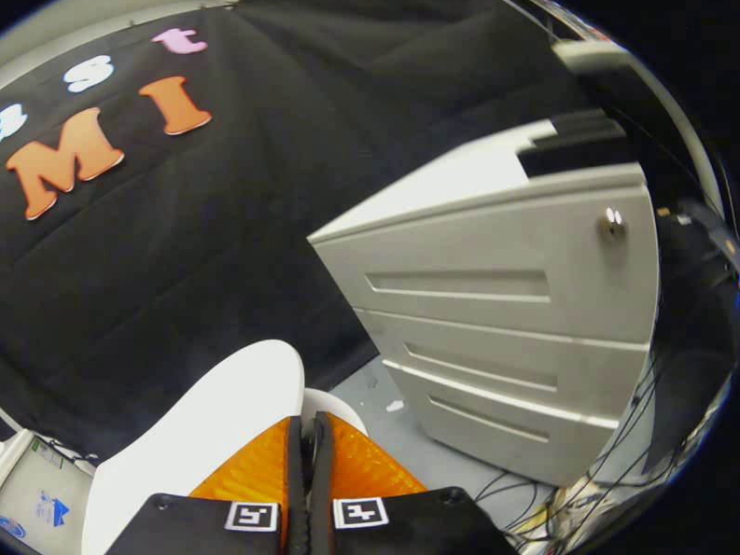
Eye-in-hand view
Next: depth of the spot at pixel 424,161 minus depth of the white drawer cabinet @ 511,323.
Answer:
0.925m farther.
Next: depth of the spot at pixel 232,124 minus depth of the spot at pixel 397,437.
Answer:
0.146m farther.
Next: depth of the spot at pixel 301,326 minus depth of the spot at pixel 167,322.
Answer:
0.301m farther.
Depth to the spot at pixel 250,91, please.
Answer:
The spot at pixel 250,91 sits about 0.907m away.
Estimate how far from the lens the spot at pixel 407,144 is.
Answer:
Estimated at 1.140m.
